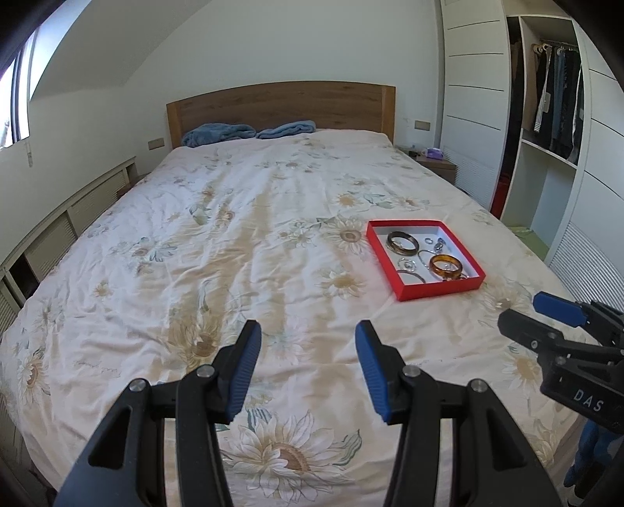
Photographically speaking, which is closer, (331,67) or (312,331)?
(312,331)

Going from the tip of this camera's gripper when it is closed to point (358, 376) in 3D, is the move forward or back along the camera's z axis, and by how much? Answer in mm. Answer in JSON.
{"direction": "forward", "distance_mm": 159}

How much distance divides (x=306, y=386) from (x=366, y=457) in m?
0.118

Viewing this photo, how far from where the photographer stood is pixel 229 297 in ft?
1.352

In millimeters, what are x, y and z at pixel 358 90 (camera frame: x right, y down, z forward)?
(395, -1376, 1525)

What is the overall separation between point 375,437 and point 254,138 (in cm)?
162.5

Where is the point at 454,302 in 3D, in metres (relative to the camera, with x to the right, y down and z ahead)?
(0.267, 0.072, 0.379)

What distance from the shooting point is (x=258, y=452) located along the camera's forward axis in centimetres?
19.8

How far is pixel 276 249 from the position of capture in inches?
20.34

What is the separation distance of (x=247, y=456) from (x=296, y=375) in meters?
0.126

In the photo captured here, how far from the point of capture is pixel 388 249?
502 mm

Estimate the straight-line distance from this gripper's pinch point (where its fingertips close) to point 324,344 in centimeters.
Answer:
21.9

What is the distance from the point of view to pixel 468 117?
4.313 ft

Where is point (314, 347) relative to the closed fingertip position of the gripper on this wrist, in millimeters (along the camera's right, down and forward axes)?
(7, 85, 195)

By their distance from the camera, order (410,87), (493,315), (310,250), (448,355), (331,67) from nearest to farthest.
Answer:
(448,355) < (493,315) < (310,250) < (331,67) < (410,87)

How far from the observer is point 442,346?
1.009ft

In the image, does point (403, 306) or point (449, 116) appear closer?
point (403, 306)

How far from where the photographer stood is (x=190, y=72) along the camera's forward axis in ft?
4.226

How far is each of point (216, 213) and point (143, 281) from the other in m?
0.319

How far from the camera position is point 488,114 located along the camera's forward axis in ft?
3.555

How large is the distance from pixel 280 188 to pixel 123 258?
21.56 inches

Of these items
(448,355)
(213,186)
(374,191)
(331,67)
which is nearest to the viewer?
(448,355)

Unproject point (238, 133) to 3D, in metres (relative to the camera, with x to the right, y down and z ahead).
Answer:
(-0.482, -0.879, 1.415)

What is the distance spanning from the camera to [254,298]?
40.8cm

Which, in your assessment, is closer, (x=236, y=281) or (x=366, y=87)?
(x=236, y=281)

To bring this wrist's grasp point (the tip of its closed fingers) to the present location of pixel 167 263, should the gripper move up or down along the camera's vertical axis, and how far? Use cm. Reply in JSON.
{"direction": "up", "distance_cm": 3.4}

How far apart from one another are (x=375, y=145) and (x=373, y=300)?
1324 mm
